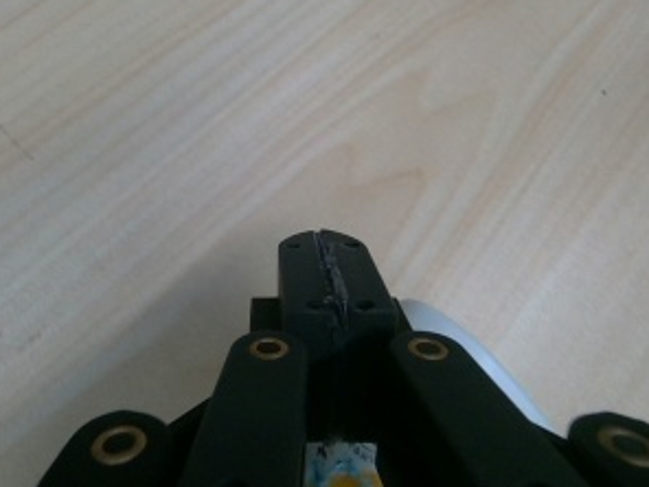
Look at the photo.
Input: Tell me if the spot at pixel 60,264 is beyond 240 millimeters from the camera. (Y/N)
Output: N
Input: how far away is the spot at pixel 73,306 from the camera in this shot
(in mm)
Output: 114 millimeters
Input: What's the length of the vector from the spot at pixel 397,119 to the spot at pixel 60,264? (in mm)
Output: 108 millimeters
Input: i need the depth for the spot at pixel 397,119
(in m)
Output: 0.153 meters
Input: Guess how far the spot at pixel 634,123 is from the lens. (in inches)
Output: 6.9 inches
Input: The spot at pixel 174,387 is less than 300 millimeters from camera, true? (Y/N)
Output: Y
